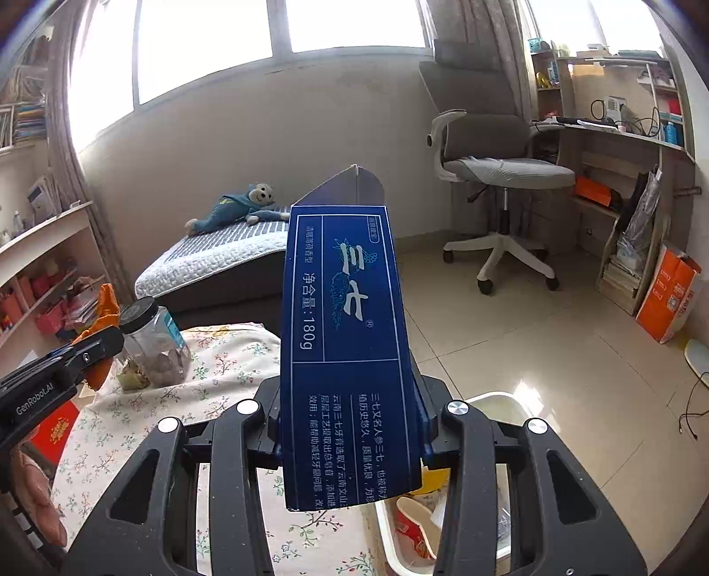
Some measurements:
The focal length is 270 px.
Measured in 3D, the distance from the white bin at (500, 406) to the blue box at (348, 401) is 34 cm.
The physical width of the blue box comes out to 4 cm.
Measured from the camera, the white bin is 32 cm away.
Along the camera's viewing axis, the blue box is 8 cm out.
